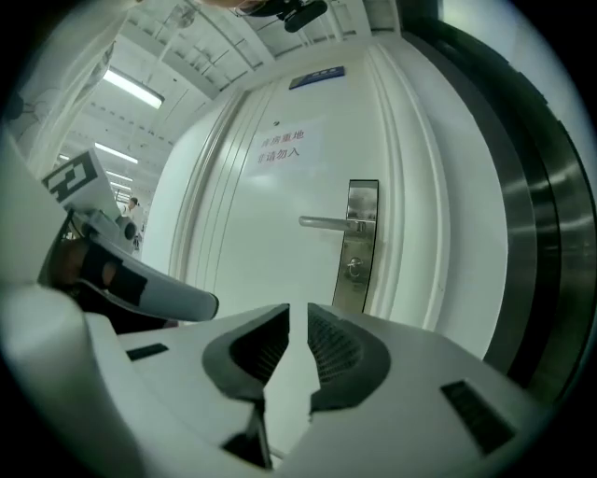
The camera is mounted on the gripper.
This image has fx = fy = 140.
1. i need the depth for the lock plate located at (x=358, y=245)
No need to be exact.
11 inches
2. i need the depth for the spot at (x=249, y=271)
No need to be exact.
16 inches
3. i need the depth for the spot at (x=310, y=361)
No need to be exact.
11 inches
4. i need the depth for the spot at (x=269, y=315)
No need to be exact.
3 inches
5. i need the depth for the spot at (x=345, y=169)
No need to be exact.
13 inches
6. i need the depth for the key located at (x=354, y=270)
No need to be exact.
11 inches
